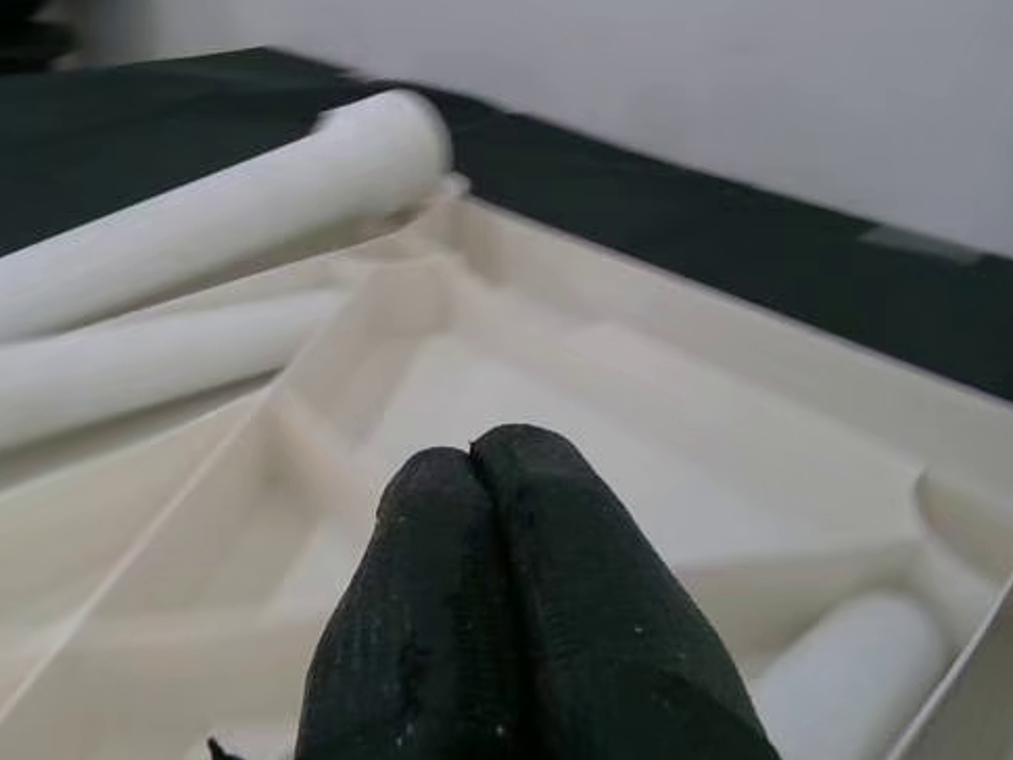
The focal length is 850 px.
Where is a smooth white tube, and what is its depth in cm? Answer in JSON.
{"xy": [379, 153], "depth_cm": 33.5}
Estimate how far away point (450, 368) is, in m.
0.311
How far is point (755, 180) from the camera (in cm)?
56.2
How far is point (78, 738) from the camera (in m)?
0.168
